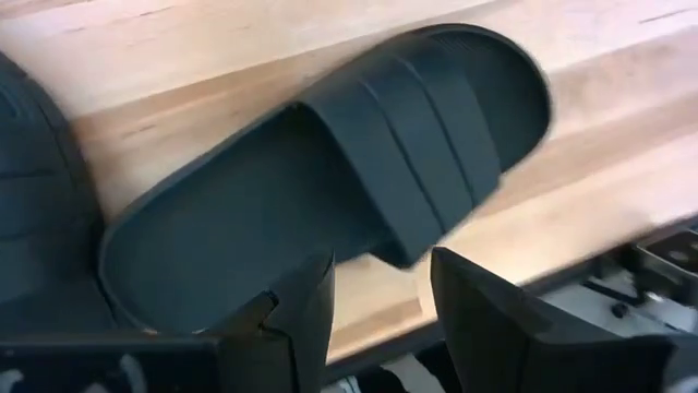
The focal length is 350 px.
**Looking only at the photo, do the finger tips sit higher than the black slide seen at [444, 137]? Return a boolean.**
False.

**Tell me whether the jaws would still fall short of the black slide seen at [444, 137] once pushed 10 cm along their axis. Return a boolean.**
False

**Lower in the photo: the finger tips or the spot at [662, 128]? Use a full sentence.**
In the photo, the finger tips appear lower than the spot at [662, 128].

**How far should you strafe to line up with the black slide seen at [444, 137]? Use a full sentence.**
The lateral move that lines the hand up with the black slide seen at [444, 137] is 3.5 cm right.

